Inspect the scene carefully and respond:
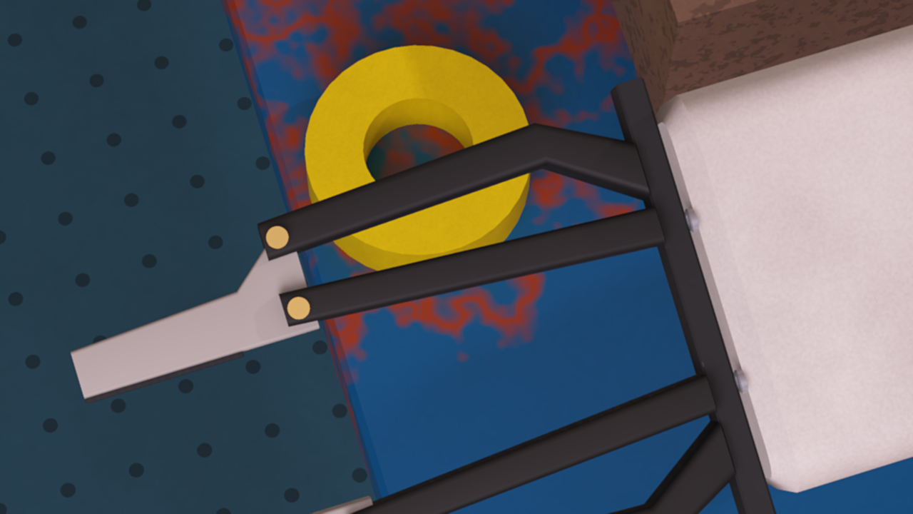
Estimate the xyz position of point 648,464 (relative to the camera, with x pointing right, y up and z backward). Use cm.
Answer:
(5.5, -5.9, -84.4)

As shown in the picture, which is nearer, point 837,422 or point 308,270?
point 837,422

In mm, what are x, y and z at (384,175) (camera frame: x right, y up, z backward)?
(-21, 24, -875)

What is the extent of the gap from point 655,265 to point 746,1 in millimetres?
92

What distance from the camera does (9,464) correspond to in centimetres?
180.8

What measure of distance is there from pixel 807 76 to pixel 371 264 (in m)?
0.282

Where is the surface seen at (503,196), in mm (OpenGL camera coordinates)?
(13, 17, -852)

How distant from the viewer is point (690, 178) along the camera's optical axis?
59.8 centimetres

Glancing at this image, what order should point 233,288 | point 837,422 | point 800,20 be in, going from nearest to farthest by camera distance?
point 837,422 → point 800,20 → point 233,288

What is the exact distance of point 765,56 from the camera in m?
0.852

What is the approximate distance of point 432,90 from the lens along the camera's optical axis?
864 mm

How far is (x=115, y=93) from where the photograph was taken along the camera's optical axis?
1.896m

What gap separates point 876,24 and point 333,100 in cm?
15.9

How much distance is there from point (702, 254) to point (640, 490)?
24.7 cm

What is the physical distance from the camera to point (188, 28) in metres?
1.912

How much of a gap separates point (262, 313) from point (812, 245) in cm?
11.2

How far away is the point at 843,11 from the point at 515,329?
131mm

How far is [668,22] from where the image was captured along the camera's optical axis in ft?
2.698

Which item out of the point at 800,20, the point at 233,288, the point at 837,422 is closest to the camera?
the point at 837,422

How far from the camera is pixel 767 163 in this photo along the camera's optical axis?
1.955 feet

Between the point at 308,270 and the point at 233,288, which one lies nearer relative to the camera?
the point at 308,270

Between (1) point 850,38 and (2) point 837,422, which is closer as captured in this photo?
(2) point 837,422

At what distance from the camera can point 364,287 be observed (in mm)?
602
